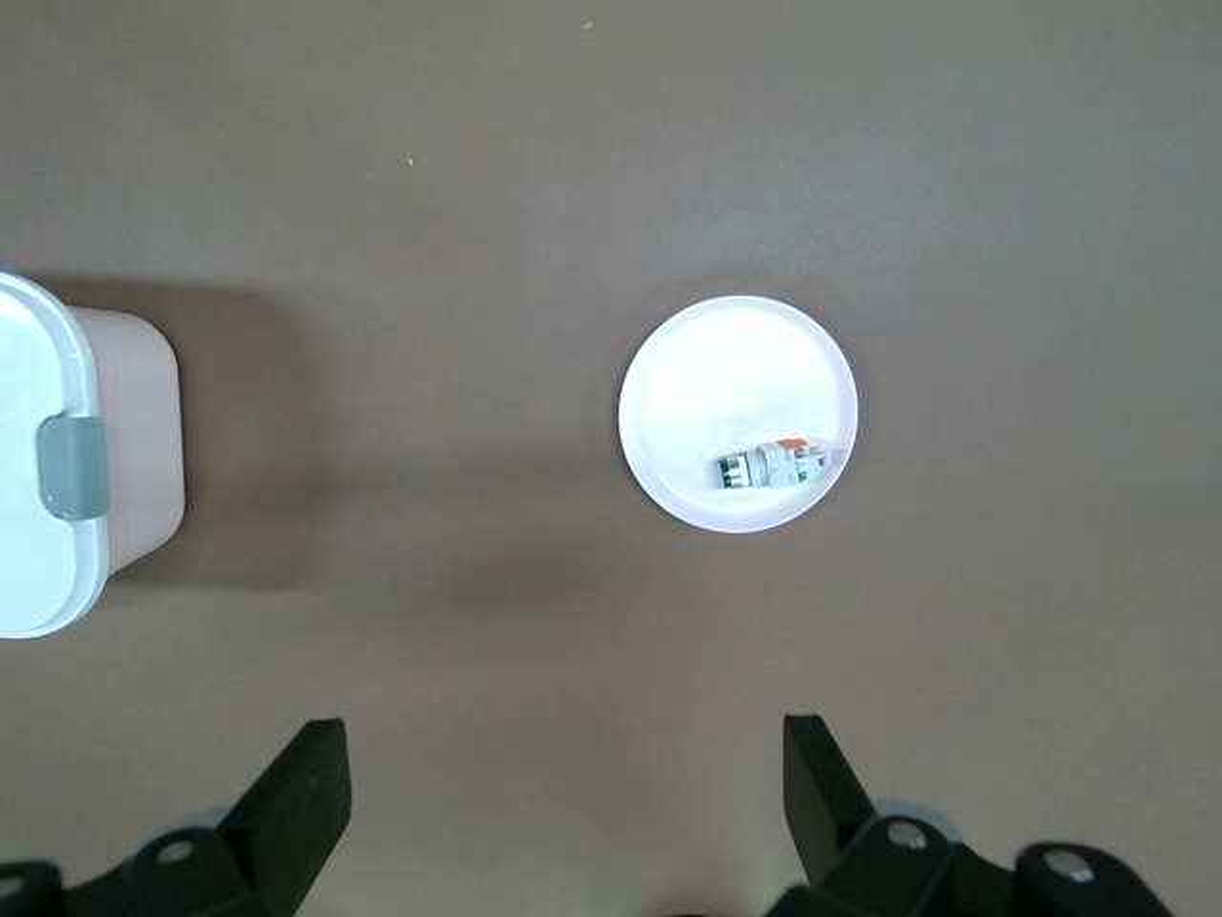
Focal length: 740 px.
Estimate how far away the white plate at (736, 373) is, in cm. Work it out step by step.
Physical size ~ 18.5 cm
Edges: (619, 414), (856, 414)
Size in pixels = 856 - 619 = 237 px
Distance = focal length * physical size / size in pixels = 740 * 18.5 / 237 = 57.8 cm
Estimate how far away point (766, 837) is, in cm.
65.4
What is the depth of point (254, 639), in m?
0.642
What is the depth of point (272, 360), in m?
0.599
